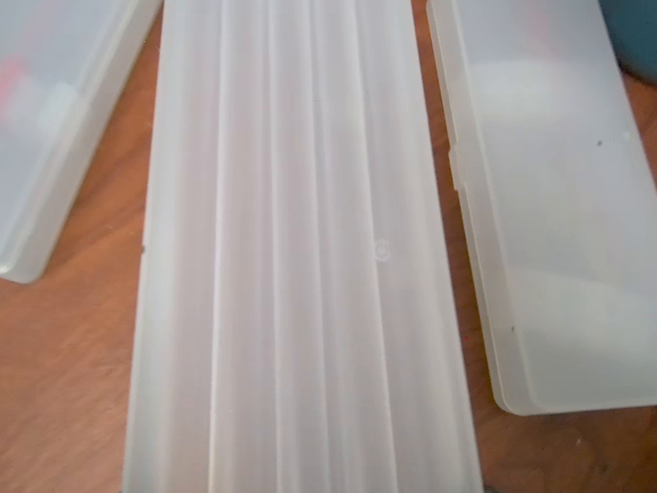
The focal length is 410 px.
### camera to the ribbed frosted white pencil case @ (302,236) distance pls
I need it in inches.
4.3 in

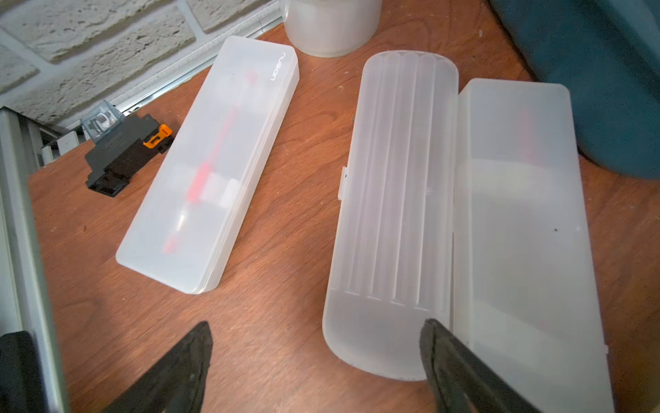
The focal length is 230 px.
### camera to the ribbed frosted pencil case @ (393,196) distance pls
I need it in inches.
6.4 in

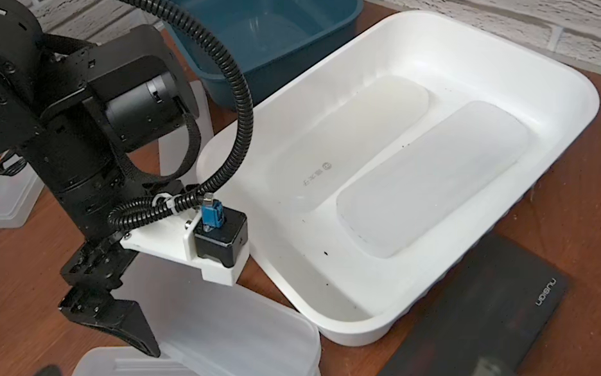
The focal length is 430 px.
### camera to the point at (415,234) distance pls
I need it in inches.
16.7 in

